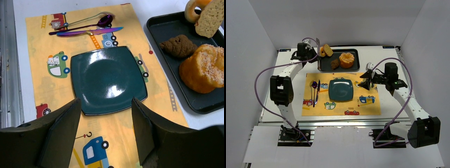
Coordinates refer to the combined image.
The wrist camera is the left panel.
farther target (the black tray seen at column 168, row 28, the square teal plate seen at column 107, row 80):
The black tray.
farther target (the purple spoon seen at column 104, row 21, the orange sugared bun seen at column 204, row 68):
The purple spoon.
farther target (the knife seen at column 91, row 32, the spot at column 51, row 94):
The knife seen at column 91, row 32.
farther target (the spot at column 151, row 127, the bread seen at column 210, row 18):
The bread seen at column 210, row 18.
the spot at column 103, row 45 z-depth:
16.8 in.
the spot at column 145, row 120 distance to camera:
3.5 in.
